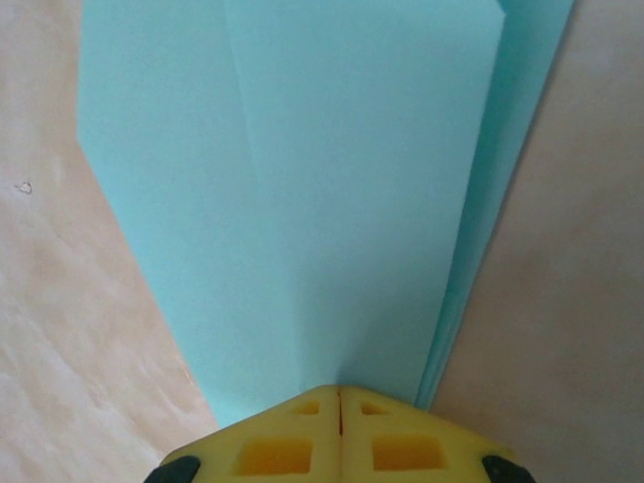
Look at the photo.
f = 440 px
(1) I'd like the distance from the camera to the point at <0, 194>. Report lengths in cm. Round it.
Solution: ~14cm.
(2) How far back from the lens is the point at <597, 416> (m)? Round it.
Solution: ~0.07m.
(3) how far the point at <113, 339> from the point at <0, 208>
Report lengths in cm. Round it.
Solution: ~6cm.
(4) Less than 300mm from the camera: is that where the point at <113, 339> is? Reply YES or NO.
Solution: YES.
